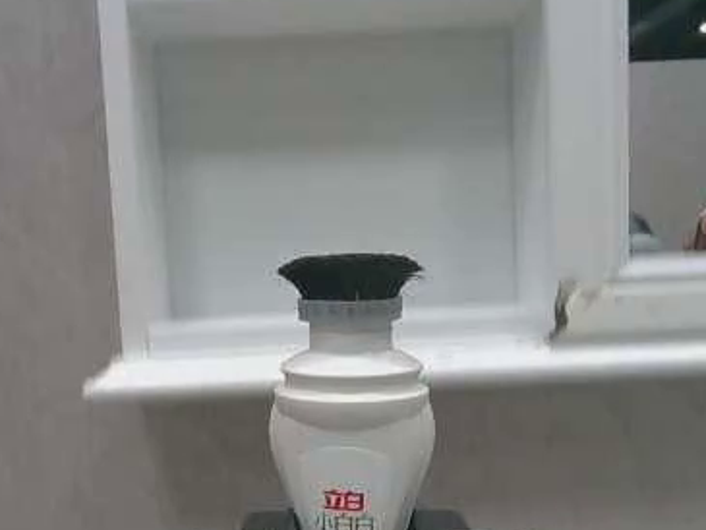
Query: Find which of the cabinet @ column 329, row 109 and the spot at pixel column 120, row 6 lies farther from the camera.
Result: cabinet @ column 329, row 109
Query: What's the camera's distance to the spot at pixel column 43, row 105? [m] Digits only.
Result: 0.538
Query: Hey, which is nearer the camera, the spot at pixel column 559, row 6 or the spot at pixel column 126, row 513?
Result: spot at pixel column 559, row 6
